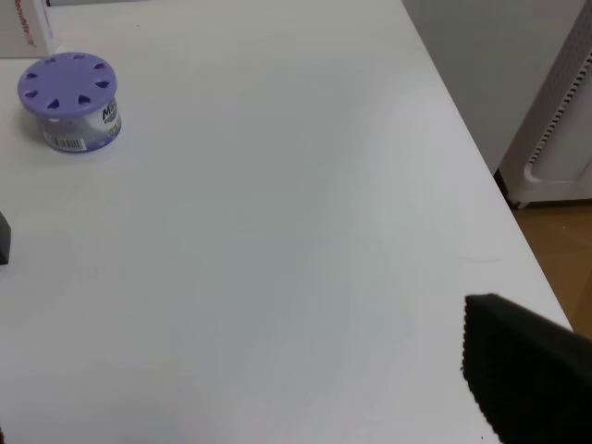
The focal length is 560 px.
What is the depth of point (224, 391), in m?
0.35
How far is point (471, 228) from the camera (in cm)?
45.3
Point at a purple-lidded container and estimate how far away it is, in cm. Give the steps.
Position in the image: (69, 103)
Opposite edges: (63, 53), (75, 152)
Apparent size = sqrt((75 - 63)**2 + (152 - 53)**2) = 100 px
Physical size ~ 8.2 cm
Depth = focal length * physical size / apparent size = 560 * 8.2 / 100 = 45.9 cm
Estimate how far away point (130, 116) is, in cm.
50.3
